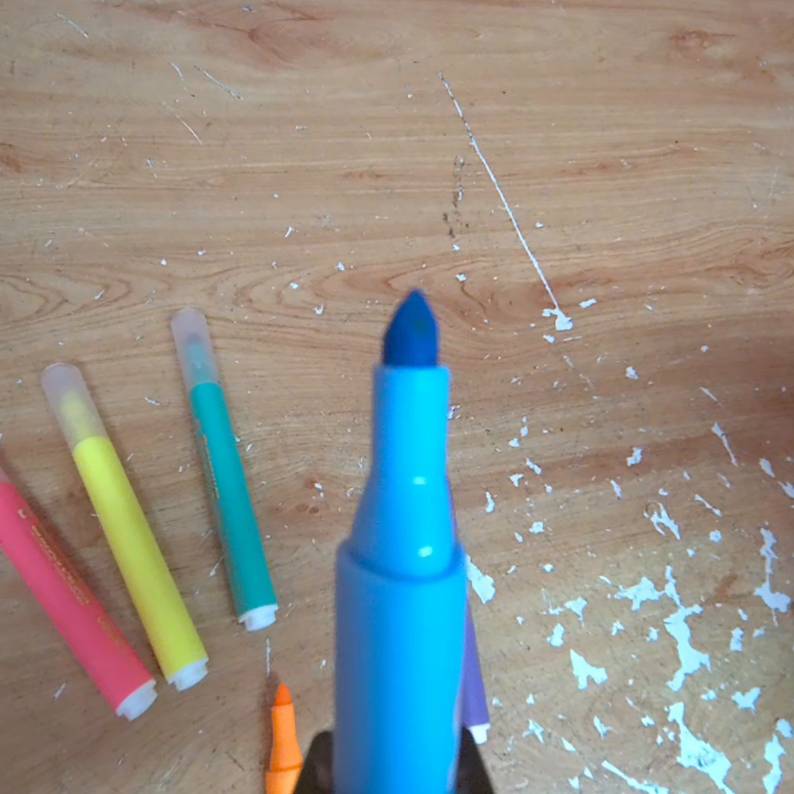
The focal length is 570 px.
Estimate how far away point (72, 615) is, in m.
0.204
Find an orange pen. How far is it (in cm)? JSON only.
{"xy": [284, 732], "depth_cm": 20.5}
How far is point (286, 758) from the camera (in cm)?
20.2
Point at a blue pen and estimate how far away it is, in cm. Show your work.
Pixel: (402, 564)
Opposite edges: (336, 624), (464, 626)
Span in pixels = sqrt((464 - 336)**2 + (626 - 624)**2) = 128 px
Physical span ~ 1.4 cm
Distance = focal length * physical span / span in pixels = 570 * 1.4 / 128 = 6.2 cm
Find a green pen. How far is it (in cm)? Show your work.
Pixel: (223, 461)
Opposite edges: (181, 311), (262, 629)
Span in pixels = sqrt((262 - 181)**2 + (629 - 311)**2) = 328 px
Physical span ~ 13.7 cm
Distance = focal length * physical span / span in pixels = 570 * 13.7 / 328 = 23.8 cm
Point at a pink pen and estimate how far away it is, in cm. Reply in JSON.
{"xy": [105, 655], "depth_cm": 20.1}
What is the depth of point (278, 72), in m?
0.340
